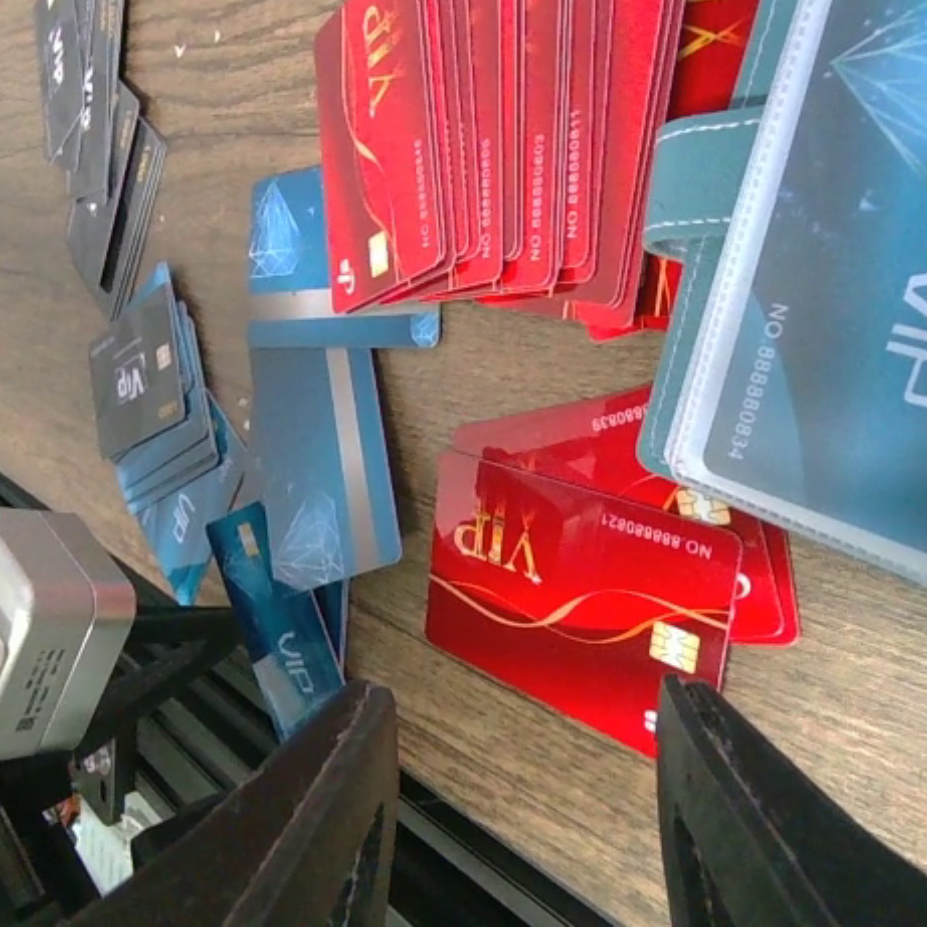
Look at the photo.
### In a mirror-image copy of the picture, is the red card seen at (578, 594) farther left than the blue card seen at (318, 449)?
yes

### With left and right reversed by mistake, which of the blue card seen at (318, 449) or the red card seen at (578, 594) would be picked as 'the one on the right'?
the blue card

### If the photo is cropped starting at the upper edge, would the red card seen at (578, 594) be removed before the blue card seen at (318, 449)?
no

